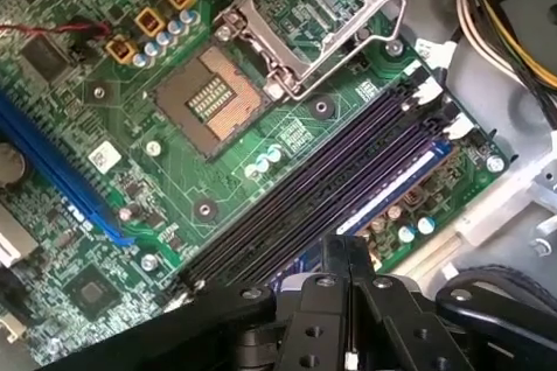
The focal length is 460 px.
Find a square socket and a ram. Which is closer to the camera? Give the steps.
Square socket: at (224, 89), depth ≈ 21.6 cm
Ram: at (387, 190), depth ≈ 19.5 cm
Depths: 19.5 < 21.6
Closer: ram
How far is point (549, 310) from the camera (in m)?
0.220
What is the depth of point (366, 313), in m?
0.111
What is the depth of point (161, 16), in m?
0.209
